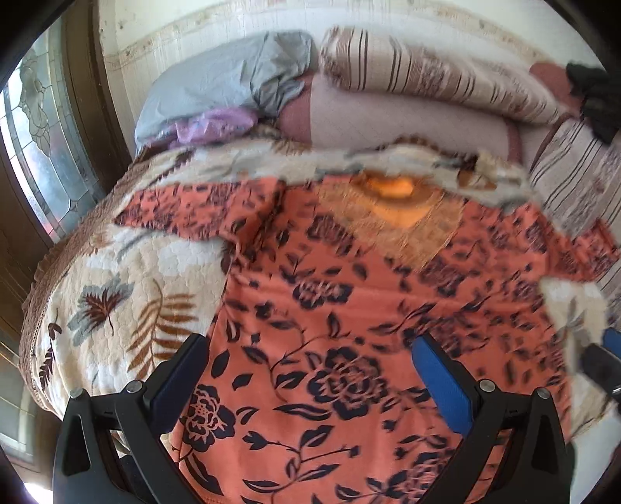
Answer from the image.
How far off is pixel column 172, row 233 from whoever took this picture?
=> About 14 in
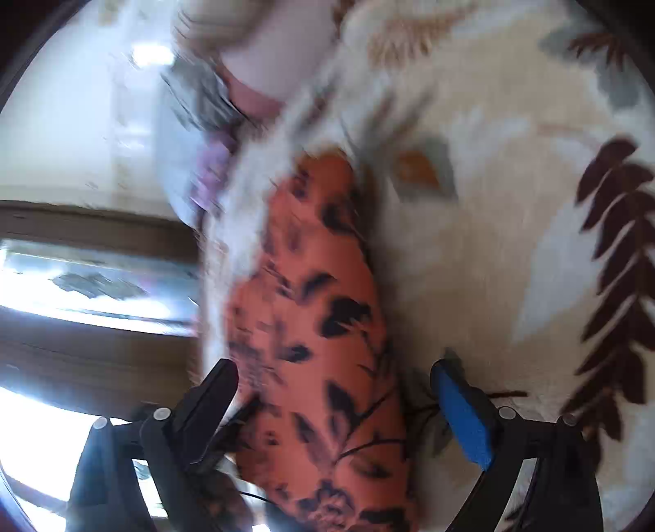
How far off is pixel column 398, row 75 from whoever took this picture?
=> About 6 in
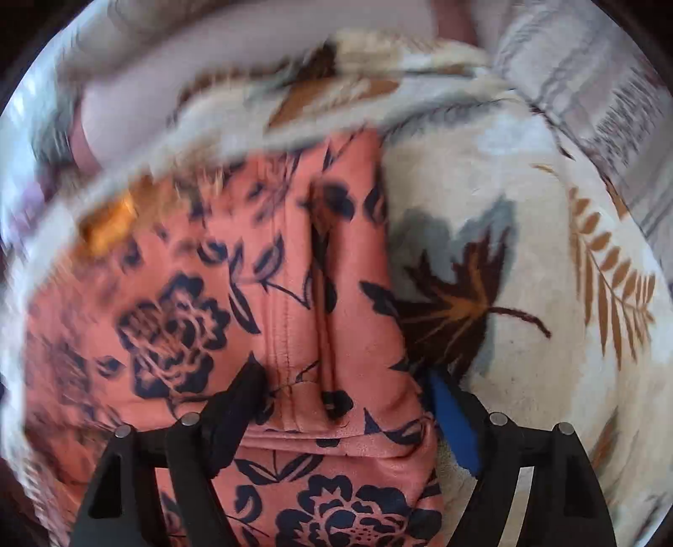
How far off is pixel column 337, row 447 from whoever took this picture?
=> About 4 in
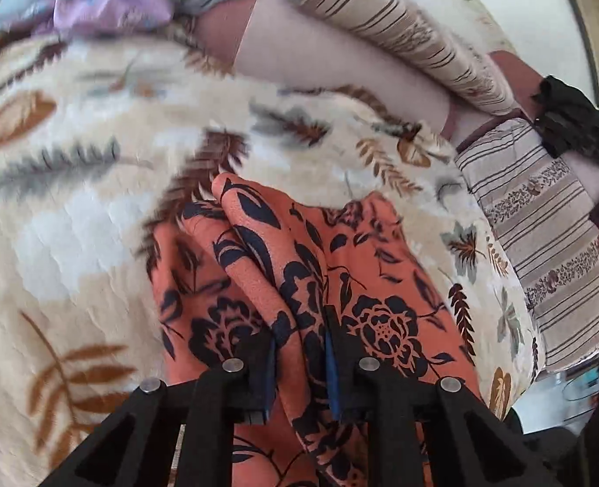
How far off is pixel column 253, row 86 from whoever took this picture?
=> About 16 in
